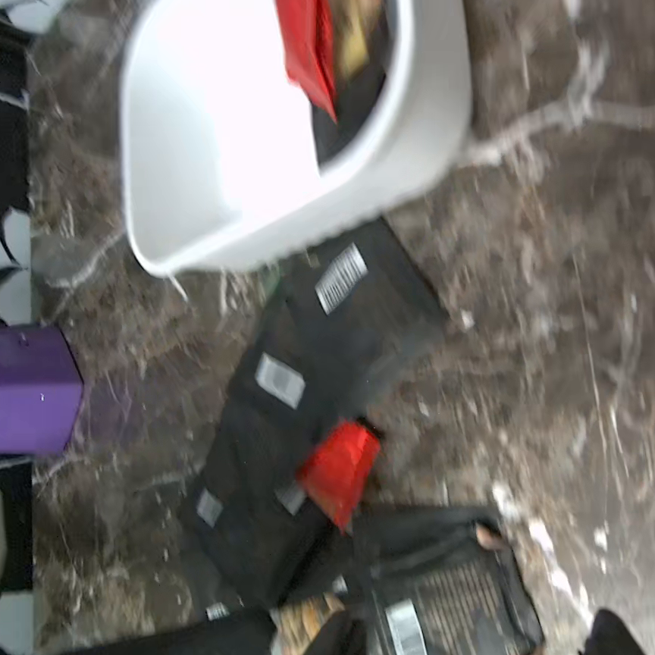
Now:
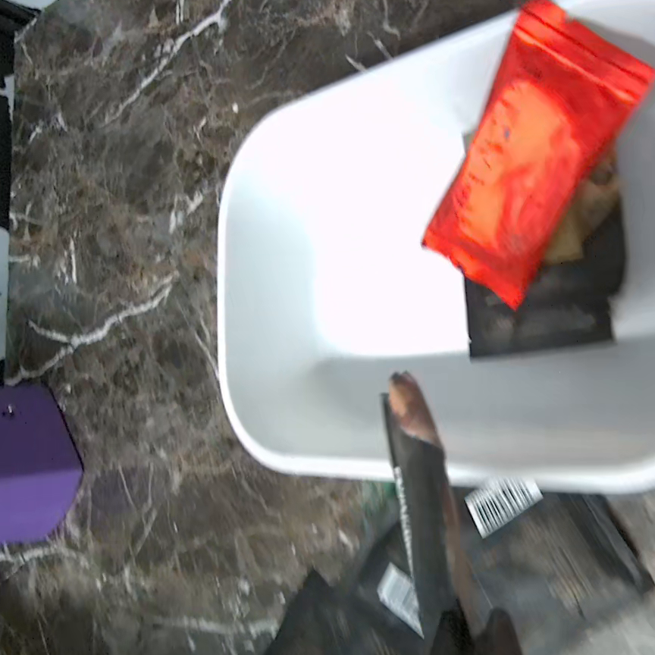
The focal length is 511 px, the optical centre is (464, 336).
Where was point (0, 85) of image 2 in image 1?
[18, 98]
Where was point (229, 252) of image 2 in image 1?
[130, 127]
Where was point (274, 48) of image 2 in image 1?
out of view
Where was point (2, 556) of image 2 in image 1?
[35, 479]
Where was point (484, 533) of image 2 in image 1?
[328, 311]
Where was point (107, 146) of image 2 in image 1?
[88, 118]
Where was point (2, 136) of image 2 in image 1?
[21, 138]
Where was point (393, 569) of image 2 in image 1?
[266, 357]
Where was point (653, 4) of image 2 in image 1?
out of view
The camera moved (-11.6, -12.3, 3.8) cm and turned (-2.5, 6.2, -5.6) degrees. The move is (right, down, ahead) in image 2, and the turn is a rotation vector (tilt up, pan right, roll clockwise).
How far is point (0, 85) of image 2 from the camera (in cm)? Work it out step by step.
Same point in image 1: (18, 98)
Lens distortion: small, but non-square pixels can throw off triangulation
Depth ≈ 54.6 cm
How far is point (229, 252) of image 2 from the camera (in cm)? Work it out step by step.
Same point in image 1: (130, 127)
Lens distortion: small, but non-square pixels can throw off triangulation
Depth ≈ 26.3 cm
